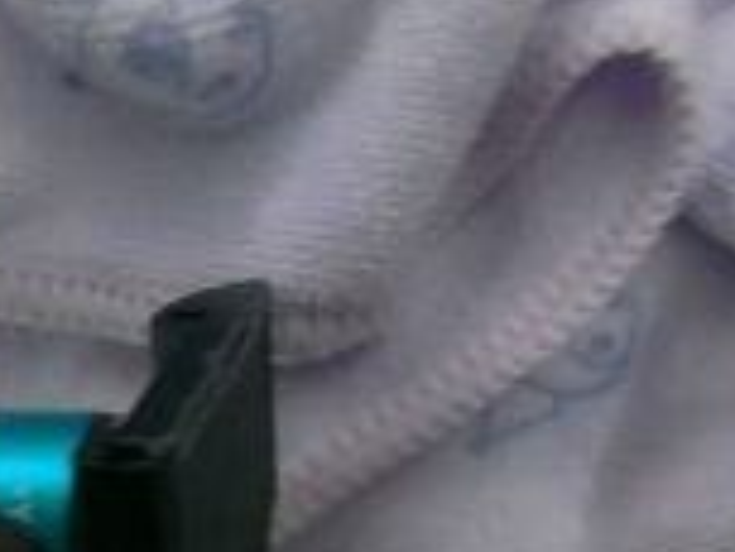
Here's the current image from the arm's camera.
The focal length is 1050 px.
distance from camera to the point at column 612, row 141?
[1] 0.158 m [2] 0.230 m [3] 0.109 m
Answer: 3
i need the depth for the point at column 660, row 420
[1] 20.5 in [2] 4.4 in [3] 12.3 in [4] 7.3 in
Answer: 2
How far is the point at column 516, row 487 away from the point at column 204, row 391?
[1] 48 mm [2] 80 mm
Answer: 1
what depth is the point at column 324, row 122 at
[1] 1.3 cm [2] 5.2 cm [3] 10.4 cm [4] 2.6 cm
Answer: 3
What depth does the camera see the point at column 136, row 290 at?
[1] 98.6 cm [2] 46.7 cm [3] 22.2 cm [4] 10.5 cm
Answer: 4
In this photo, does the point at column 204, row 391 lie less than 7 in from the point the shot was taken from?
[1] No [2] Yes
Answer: 2
